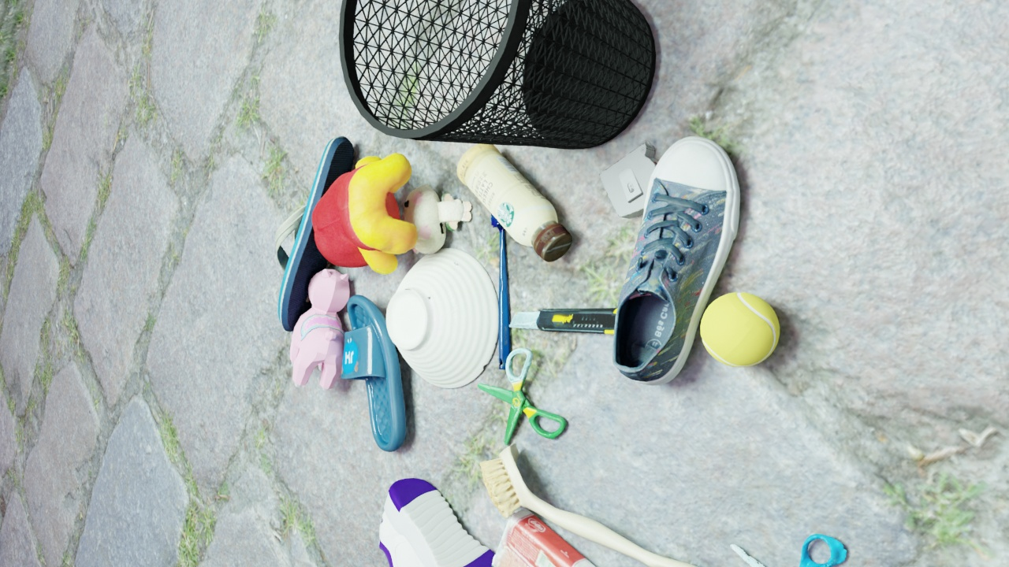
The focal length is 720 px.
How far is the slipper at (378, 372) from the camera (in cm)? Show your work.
Edge pixels: (359, 295), (382, 449)
True span across the view: about 20.6 cm
Apparent span = sqrt((382 - 359)^2 + (449 - 295)^2) = 156 px
Depth = focal length * true span / apparent span = 720 * 20.6 / 156 = 95.1 cm
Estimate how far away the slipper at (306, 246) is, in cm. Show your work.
Edge pixels: (352, 145), (278, 314)
True span across the view: about 26.2 cm
Apparent span = sqrt((352 - 278)^2 + (314 - 145)^2) = 184 px
Depth = focal length * true span / apparent span = 720 * 26.2 / 184 = 102.5 cm
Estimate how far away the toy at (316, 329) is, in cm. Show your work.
Edge pixels: (336, 269), (322, 387)
True span across the view: about 16.6 cm
Apparent span = sqrt((336 - 322)^2 + (387 - 269)^2) = 119 px
Depth = focal length * true span / apparent span = 720 * 16.6 / 119 = 100.4 cm
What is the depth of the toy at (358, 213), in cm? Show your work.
Edge pixels: (374, 156), (374, 271)
True span across the view: about 14.6 cm
Apparent span = 271 - 156 = 115 px
Depth = focal length * true span / apparent span = 720 * 14.6 / 115 = 91.4 cm
